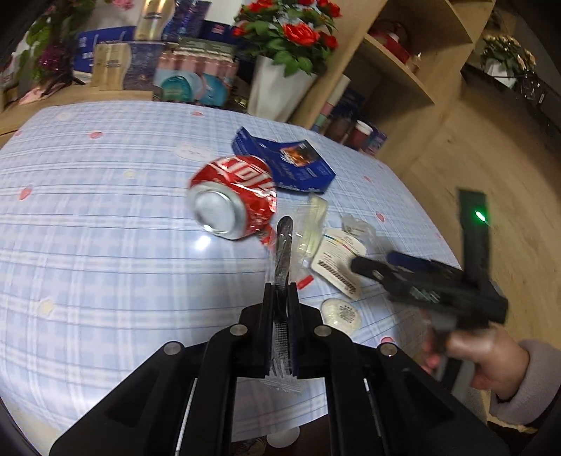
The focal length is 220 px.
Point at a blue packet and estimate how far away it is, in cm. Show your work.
Position in the image: (288, 162)
Endpoints: (232, 152), (334, 172)
Apparent span = sqrt((334 - 232)^2 + (172 - 152)^2) = 104 px
Real span ≈ 17.3 cm
Distance from the camera = focal length * real span / apparent span = 220 * 17.3 / 104 = 36.6 cm
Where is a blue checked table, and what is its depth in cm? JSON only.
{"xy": [105, 228], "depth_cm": 16.7}
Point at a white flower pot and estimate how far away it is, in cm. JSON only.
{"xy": [276, 87], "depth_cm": 47.3}
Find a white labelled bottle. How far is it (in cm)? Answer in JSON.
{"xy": [336, 266], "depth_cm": 24.5}
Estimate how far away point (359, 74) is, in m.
0.72
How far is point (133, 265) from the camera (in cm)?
16.2
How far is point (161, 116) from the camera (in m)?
0.34
